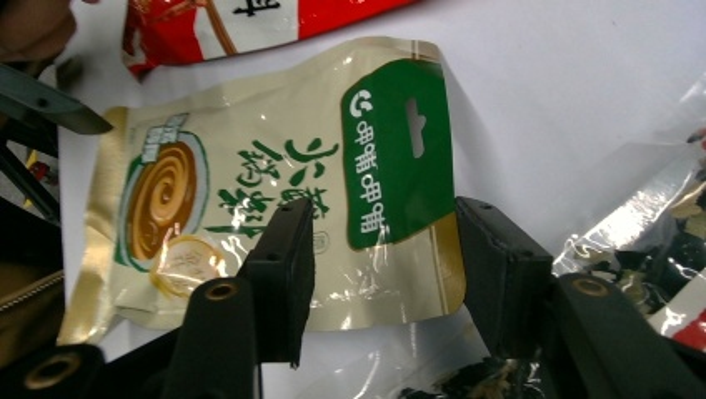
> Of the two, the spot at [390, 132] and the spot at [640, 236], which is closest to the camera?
the spot at [640, 236]
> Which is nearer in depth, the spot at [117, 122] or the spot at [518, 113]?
the spot at [518, 113]
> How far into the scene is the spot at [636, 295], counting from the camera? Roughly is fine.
10cm
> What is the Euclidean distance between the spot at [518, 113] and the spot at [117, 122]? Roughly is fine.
20cm
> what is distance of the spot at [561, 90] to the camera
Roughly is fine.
14cm
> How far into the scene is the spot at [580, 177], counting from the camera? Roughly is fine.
13cm
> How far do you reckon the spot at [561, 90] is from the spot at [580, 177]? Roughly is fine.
4cm
